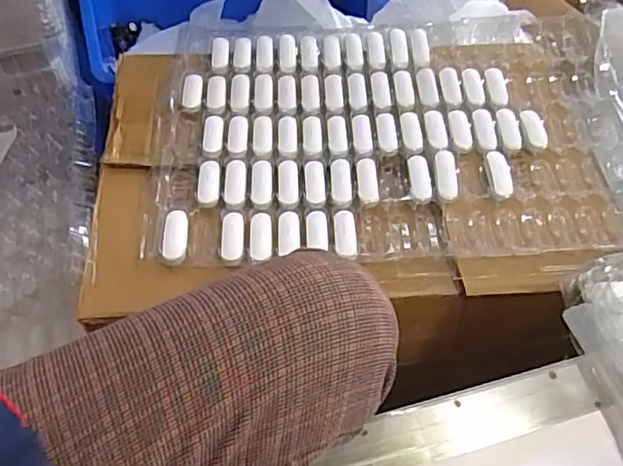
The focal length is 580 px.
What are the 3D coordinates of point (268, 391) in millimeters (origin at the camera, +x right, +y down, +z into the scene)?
(-26, 95, 349)

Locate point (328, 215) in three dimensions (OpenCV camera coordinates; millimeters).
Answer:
(20, -21, 666)

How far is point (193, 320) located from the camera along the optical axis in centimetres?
36.0

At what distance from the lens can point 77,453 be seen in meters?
0.334

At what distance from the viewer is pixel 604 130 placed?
0.726m

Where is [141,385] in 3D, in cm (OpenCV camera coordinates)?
(-10.1, 9.0, 34.4)

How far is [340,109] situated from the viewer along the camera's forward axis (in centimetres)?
74.3

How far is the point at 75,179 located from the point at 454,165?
0.466 m

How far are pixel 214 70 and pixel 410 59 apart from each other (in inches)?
10.52

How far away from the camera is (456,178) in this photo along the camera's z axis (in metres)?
0.680

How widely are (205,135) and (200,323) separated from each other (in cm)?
39.9

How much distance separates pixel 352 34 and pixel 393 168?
23.5cm

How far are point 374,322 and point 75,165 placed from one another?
1.689 ft

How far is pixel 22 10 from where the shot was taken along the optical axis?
752 mm

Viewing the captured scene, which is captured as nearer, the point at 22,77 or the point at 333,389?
the point at 333,389

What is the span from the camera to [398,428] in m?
0.443

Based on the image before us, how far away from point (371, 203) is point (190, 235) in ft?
0.686

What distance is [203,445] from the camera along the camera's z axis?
0.344 metres

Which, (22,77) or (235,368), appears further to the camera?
(22,77)

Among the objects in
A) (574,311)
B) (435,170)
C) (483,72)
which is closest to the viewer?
(574,311)

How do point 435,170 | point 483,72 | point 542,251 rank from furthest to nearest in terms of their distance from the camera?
point 483,72 → point 435,170 → point 542,251

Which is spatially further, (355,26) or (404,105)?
(355,26)

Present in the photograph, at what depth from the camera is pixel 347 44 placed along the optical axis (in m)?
0.802
